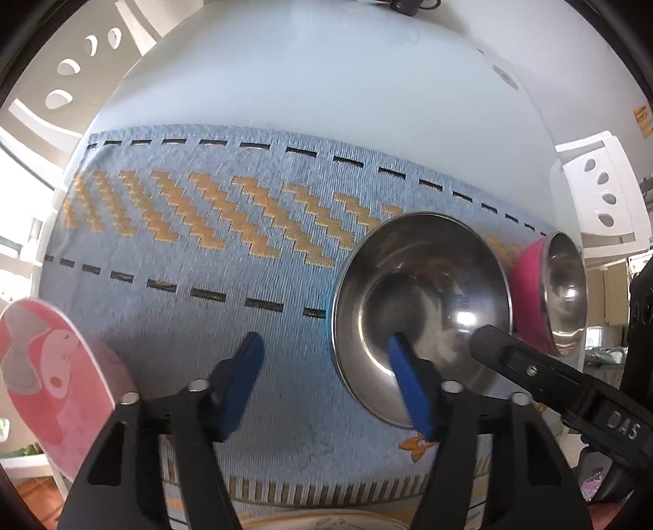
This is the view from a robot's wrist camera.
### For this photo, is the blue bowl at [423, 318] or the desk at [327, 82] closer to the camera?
The blue bowl.

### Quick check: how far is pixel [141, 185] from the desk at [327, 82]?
Approx. 20.6 cm.

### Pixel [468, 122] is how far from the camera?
Approx. 21.3 cm.

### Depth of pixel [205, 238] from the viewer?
Approx. 16.3 cm.

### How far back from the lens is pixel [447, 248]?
Approx. 13.5 cm.

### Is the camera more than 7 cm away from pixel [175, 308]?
Yep.

